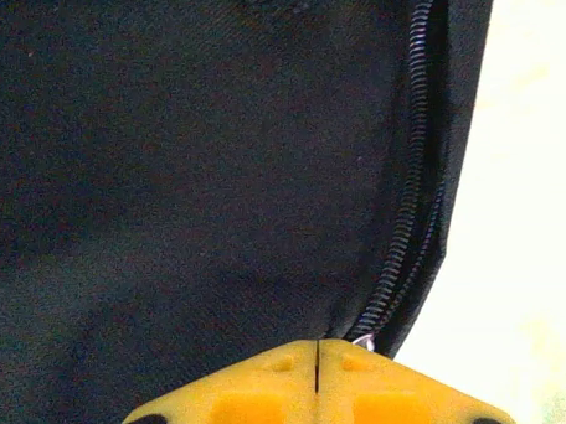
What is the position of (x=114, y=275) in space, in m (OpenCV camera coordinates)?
(-0.054, 0.021, 0.162)

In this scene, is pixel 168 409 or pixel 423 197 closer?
pixel 168 409

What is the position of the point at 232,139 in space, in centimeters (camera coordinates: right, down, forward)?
(-1.7, -2.5, 16.9)

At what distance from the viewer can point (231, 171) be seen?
0.171m

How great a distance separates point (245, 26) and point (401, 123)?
7.4 centimetres

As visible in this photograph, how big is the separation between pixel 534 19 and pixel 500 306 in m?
0.141

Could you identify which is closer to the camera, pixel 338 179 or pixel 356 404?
pixel 356 404

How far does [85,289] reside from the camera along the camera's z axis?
0.160 metres

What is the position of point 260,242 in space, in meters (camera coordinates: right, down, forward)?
(-0.008, 0.011, 0.179)

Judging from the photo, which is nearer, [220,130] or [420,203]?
[220,130]

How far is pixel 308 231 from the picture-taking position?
18.6cm

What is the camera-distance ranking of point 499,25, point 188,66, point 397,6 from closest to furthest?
1. point 188,66
2. point 397,6
3. point 499,25

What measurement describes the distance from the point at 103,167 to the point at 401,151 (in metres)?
0.111

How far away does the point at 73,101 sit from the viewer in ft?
0.492

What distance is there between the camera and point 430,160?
0.191 m

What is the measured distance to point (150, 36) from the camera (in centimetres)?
15.4

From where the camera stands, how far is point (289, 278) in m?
0.184

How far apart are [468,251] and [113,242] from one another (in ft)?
0.511

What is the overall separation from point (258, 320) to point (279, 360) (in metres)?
0.097

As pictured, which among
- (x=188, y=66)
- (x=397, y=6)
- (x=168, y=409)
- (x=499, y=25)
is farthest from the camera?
(x=499, y=25)

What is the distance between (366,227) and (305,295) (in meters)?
0.036

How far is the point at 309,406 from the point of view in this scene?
68mm

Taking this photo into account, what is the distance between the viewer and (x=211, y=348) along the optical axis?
6.77 inches
